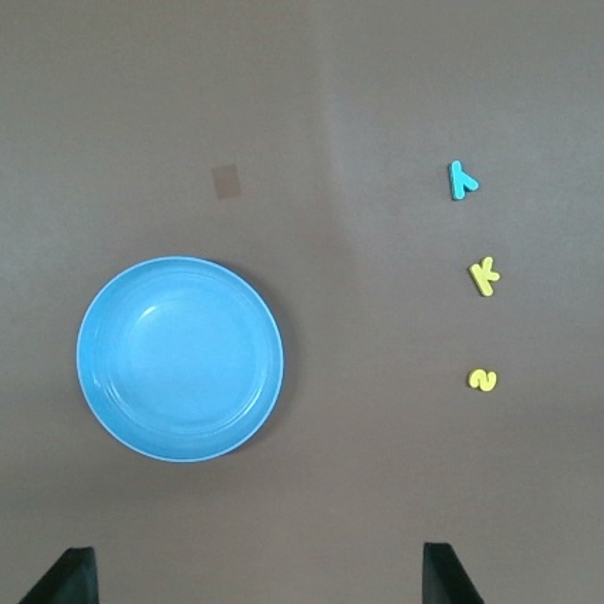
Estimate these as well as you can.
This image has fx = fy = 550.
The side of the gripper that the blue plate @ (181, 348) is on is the left.
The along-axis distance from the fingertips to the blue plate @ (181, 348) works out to 379 millimetres.
